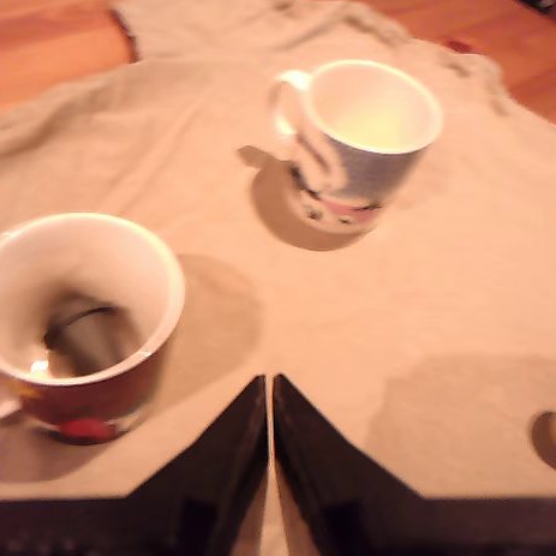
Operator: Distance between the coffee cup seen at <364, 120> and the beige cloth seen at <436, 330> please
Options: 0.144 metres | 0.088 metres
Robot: 0.144 metres
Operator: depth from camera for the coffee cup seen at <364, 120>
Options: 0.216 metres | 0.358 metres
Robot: 0.358 metres
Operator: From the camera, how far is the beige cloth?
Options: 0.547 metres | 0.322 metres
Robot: 0.322 metres
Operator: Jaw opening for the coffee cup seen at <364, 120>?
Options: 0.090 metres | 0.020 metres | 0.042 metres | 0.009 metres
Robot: 0.090 metres
